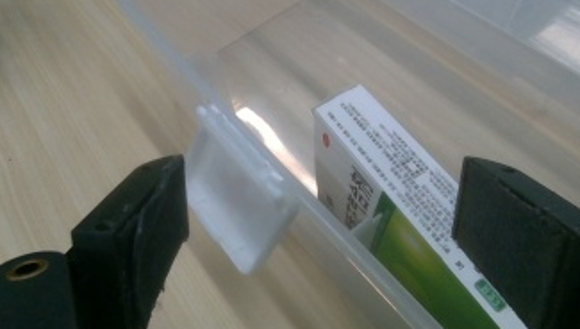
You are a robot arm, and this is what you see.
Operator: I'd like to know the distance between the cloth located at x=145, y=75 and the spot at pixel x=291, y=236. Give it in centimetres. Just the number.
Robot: no cloth in view
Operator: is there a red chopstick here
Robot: nope
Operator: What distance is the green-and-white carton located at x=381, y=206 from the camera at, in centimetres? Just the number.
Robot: 17.1
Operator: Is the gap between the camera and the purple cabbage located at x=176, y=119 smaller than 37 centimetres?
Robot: no purple cabbage visible
